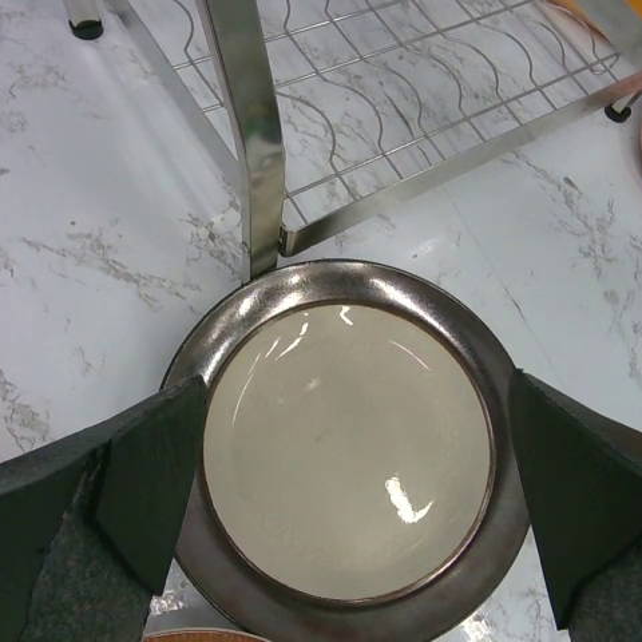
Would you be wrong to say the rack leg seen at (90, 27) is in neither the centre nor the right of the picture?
no
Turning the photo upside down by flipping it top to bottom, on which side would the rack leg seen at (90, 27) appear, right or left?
left
